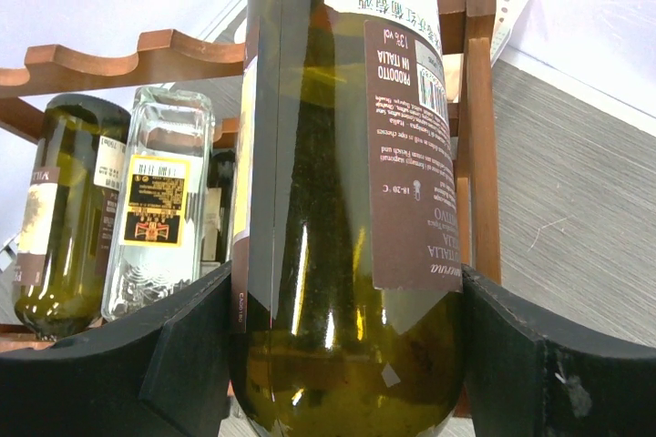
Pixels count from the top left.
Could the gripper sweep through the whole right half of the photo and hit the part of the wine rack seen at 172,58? no
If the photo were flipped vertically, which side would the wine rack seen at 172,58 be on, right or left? left
